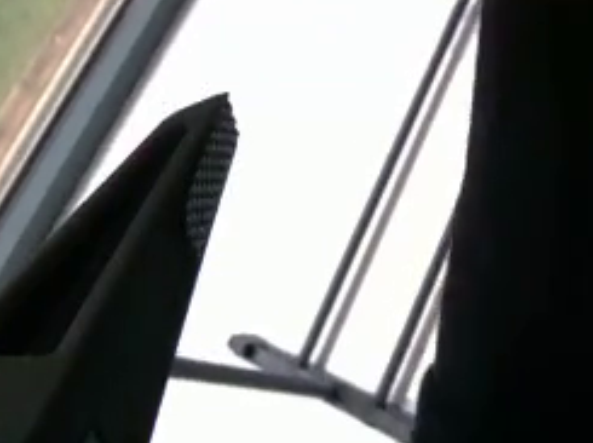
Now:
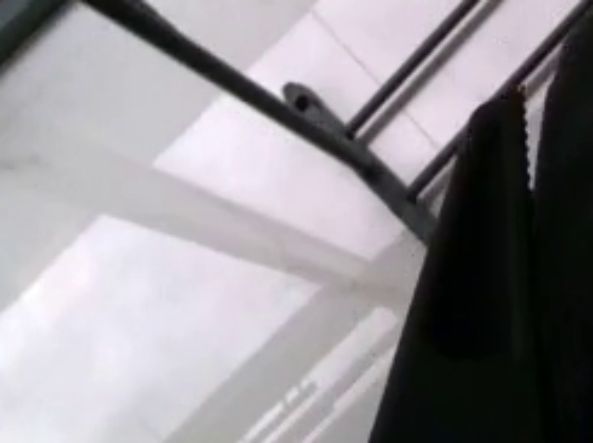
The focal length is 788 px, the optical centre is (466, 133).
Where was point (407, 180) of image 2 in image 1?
[372, 387]
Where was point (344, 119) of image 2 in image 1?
[295, 350]
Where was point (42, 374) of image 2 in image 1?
out of view
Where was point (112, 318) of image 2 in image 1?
out of view
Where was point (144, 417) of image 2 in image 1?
out of view
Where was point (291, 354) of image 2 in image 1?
out of view
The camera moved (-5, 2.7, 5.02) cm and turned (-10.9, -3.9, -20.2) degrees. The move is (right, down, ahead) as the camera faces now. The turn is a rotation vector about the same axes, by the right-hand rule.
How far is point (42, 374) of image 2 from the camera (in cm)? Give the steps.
Same point in image 1: out of view, so can't triangulate
Depth by eye ≈ 109.3 cm
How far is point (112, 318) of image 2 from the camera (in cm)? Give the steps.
Same point in image 1: out of view, so can't triangulate
Depth by eye ≈ 109.2 cm
